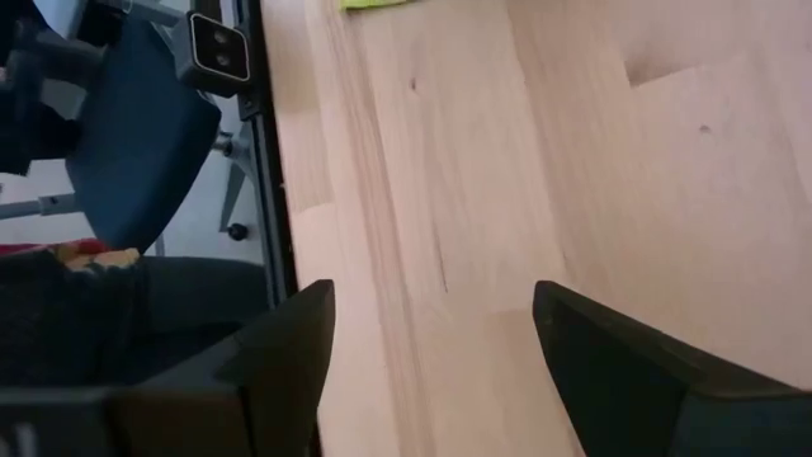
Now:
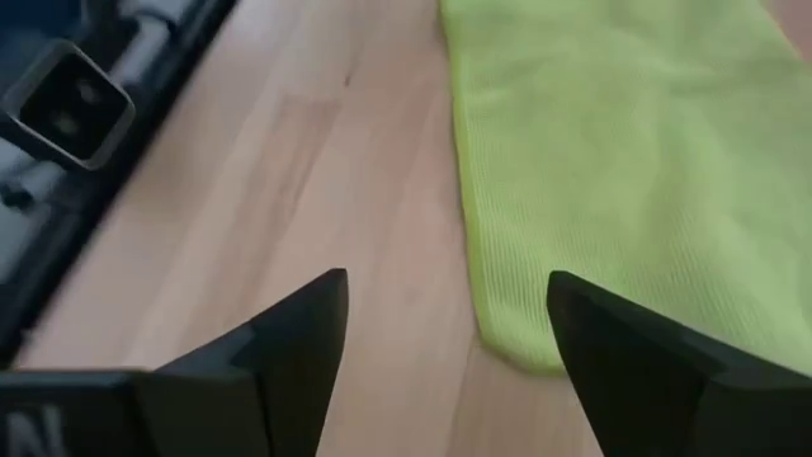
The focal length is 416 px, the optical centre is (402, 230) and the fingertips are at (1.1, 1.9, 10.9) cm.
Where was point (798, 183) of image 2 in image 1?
out of view
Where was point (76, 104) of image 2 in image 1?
[219, 47]
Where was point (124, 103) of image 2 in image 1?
[241, 37]
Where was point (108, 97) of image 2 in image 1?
[229, 36]
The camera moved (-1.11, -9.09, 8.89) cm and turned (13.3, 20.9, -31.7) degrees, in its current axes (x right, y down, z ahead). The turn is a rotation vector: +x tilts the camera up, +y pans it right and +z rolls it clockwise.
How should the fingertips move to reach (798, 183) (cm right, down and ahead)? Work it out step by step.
Match in image 1: out of view, so can't triangulate
Depth ≈ 19.1 cm
Right of the camera ≈ 18.5 cm
Down from the camera ≈ -2.2 cm
Offset = (right, down, depth) - fingertips = (18.5, -2.2, 19.1) - (1.1, 1.9, 10.9) = (17.4, -4.1, 8.2) cm
Is that point where the fingertips would close? no
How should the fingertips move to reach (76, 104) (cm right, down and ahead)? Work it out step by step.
Match in image 1: (219, 47)
Lens distortion: small
Corrected for the turn = (219, 47) rotated by (-13.3, -20.9, 31.7) degrees = (160, 10)
Disparity in y = 10 - 104 = -94 px
Pixels from centre = 10 - 230 = -220 px
Depth = (focal length × move down - pixels from centre × move ahead) / disparity = (416 × (-9.09) - (-220) × 8.89) / (-94) = (-3781.44 - (-1955.8)) / (-94) = -1825.64 / (-94) = 19.4 cm
Right of the camera ≈ -15.4 cm
Down from the camera ≈ -5.9 cm
Offset = (right, down, depth) - fingertips = (-15.4, -5.9, 19.4) - (1.1, 1.9, 10.9) = (-16.5, -7.8, 8.5) cm
Is that point where the fingertips would close? no
